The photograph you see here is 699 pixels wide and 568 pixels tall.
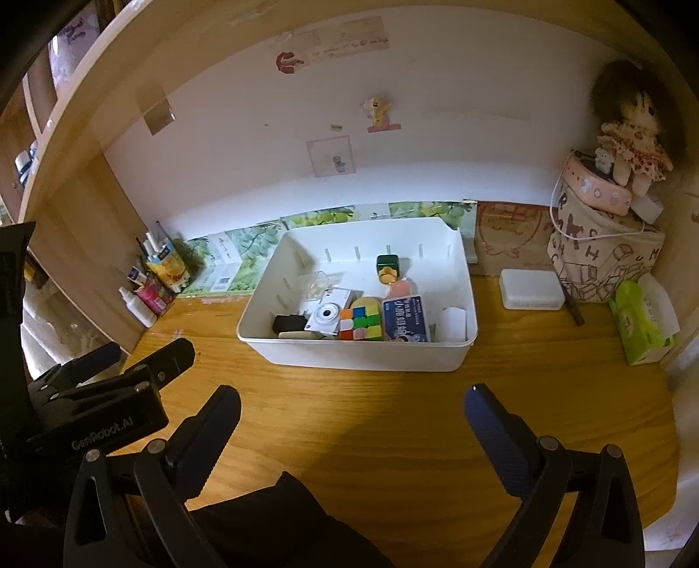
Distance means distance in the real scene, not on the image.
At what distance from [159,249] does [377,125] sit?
562mm

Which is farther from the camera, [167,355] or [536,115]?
[536,115]

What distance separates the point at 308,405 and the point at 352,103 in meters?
0.447

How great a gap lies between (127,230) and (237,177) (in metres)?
0.367

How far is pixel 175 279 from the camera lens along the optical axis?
0.581 m

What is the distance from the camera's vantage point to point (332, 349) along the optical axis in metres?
0.325

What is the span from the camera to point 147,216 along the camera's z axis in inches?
20.78

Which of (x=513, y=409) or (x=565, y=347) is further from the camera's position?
(x=565, y=347)

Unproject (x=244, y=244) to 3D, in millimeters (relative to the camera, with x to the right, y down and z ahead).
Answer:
(-252, -149, 573)

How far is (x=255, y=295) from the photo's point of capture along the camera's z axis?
39.9 centimetres

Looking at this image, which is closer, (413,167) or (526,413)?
(526,413)

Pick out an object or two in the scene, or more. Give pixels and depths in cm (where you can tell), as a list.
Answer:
- doll [634,144]
- black charger [289,323]: 42.5 cm
- green tissue pack [642,323]
- small white box [531,289]: 36.2 cm
- white bin [358,356]: 33.4 cm
- green-capped bottle [388,267]: 44.6 cm

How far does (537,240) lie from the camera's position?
1.442 feet

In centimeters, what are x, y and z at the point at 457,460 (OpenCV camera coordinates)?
(12.4, 18.1, 26.9)

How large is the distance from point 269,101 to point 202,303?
45.4cm

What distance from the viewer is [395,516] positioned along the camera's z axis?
24.2 cm

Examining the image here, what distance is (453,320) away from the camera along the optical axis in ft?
1.086

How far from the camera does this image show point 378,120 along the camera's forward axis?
1.089 feet
